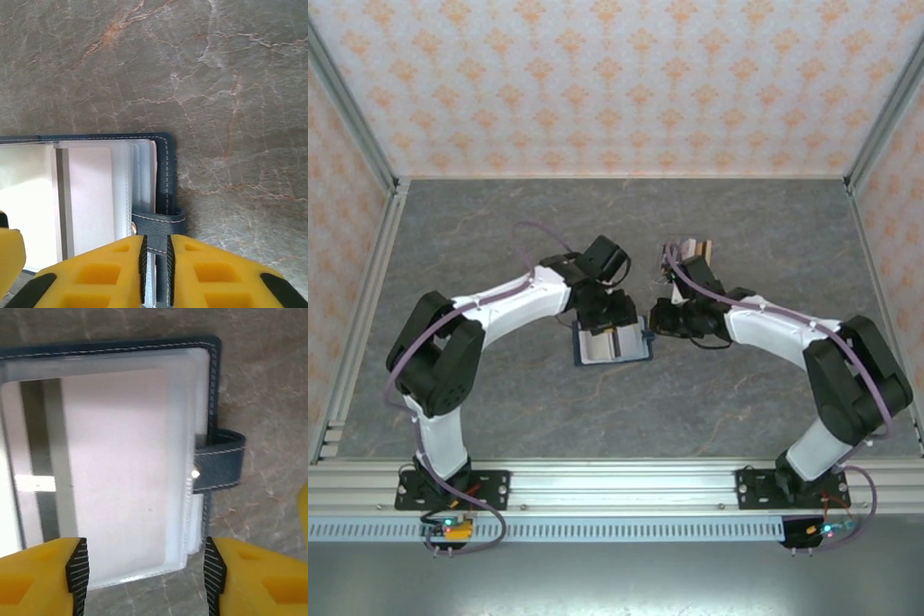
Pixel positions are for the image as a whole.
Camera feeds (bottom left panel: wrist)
Is the white credit card at pixel (114, 466) to the gripper's left or to its right? Tell me briefly.
Left, judging by the image.
After going 0.022 metres forward, am I still short of the white credit card at pixel (114, 466)? Answer yes or no.
Yes.
